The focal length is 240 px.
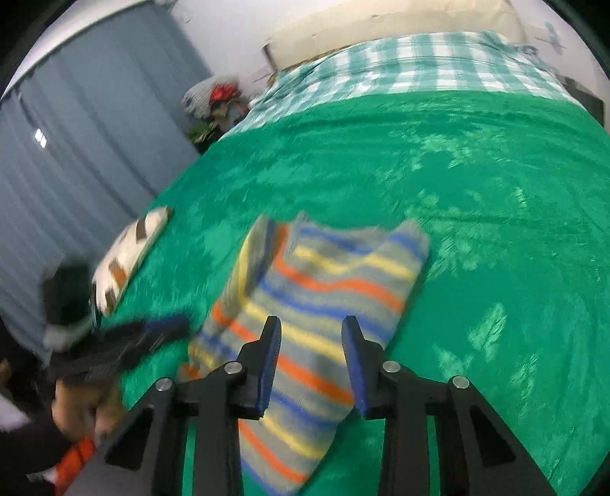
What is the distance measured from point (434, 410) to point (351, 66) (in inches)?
49.56

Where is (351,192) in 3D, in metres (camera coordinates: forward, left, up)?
(0.320, -0.063, 0.092)

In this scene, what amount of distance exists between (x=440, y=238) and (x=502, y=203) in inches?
3.96

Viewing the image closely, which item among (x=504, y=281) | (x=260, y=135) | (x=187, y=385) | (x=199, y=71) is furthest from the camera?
(x=199, y=71)

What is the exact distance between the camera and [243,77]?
1533 mm

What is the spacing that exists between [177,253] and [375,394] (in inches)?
19.74

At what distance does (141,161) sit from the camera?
1.358 m

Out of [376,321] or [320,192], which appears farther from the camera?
[320,192]

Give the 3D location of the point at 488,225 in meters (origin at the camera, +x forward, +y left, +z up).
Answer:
(0.189, -0.189, 0.034)

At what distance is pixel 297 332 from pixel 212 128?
2117 mm

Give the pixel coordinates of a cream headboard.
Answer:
(381, 27)

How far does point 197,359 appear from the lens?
0.219 meters

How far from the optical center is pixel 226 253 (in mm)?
362

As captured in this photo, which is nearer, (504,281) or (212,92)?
(504,281)

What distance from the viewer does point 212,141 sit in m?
1.751

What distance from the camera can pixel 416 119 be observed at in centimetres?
38.7

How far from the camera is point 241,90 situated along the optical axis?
1667 millimetres

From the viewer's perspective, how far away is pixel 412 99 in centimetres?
47.8
